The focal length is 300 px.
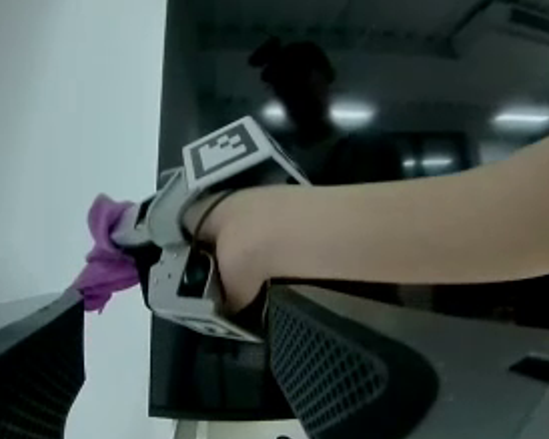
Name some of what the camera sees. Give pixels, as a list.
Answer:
- cloth (105,249)

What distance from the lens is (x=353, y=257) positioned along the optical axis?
181 mm

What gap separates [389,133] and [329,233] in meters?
0.247

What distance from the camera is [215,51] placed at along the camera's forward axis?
13.78 inches

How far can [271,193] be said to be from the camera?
20.1 cm

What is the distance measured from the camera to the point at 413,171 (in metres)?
0.369

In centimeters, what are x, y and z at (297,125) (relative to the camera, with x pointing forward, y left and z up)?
(35.6, -3.1, 11.1)

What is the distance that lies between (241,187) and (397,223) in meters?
0.106

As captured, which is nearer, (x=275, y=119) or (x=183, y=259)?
(x=183, y=259)

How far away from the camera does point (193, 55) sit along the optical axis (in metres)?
0.345

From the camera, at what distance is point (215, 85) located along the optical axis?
346 mm

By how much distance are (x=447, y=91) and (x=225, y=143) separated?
13.67 inches

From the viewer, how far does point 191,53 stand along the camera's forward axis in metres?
0.345

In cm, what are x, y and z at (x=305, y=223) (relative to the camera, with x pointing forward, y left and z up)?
(18.6, -1.8, -0.3)

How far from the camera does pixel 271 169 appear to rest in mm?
218

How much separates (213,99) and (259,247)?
232 millimetres
